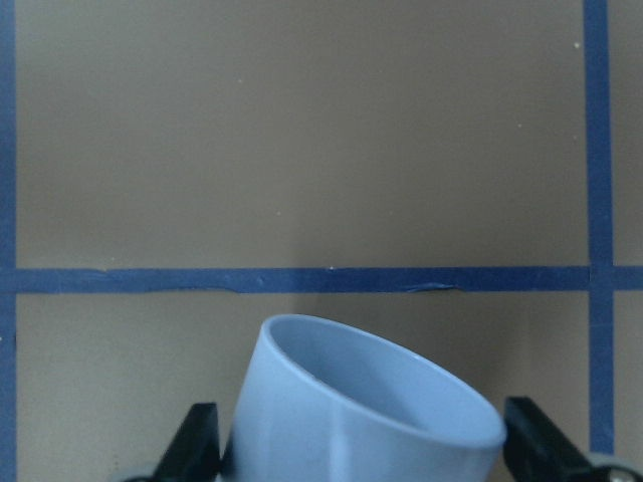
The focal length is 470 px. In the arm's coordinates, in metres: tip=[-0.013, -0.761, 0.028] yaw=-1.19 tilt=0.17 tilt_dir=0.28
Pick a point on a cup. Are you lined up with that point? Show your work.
Cup: pixel (352, 402)
Going straight down, the gripper lands at: (358, 410)
Offset right in the picture ~ -0.004 m
Offset up in the picture ~ 0.014 m
Picture right, in the arm's axes = (cos(yaw), sin(yaw)) = (cos(-1.19), sin(-1.19)) = (0.372, -0.928)
Picture up, in the arm's axes = (-sin(yaw), cos(yaw)) = (0.928, 0.372)
Move = offset right * picture right + offset up * picture up = -0.004 * (0.372, -0.928) + 0.014 * (0.928, 0.372) = (0.012, 0.009) m
New position = tip + move = (-0.013, -0.761) + (0.012, 0.009) = (-0.001, -0.752) m
Distance to move = sqrt(0.012**2 + 0.009**2) = 0.015 m
Lined up (within 0.02 m)? 0.015 < 0.02, so yes
